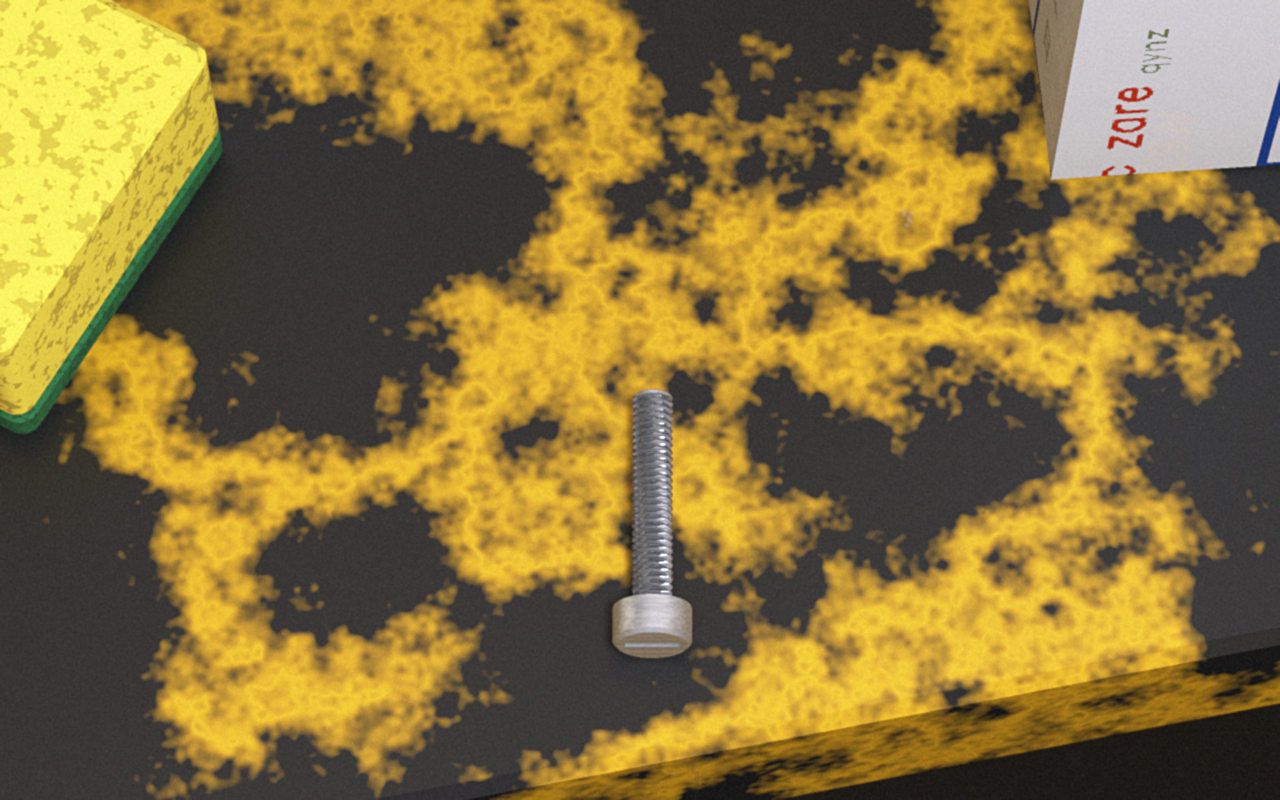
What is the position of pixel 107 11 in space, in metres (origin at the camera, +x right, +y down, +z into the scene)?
(-0.078, -0.057, 0.655)

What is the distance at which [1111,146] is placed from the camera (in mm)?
669

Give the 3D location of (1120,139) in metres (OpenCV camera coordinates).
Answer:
(0.072, -0.039, 0.667)

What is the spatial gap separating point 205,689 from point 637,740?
63 mm

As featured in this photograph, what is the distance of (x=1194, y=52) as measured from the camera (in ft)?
2.11

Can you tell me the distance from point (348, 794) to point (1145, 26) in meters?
0.16

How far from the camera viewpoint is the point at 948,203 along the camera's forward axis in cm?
67.7

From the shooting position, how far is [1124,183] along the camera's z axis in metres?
0.68

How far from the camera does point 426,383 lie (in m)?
0.67

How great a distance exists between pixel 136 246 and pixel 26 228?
0.03 meters

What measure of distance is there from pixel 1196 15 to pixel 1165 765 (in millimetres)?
867

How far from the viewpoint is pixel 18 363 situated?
2.100 ft

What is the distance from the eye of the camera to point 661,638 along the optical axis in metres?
0.64

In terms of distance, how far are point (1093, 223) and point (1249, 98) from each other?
0.107ft

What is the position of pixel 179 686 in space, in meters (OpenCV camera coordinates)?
(-0.066, 0.041, 0.645)

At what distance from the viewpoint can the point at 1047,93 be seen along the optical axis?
67.5 cm

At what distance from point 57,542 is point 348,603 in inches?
1.73

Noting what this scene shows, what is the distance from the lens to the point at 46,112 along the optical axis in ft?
2.12
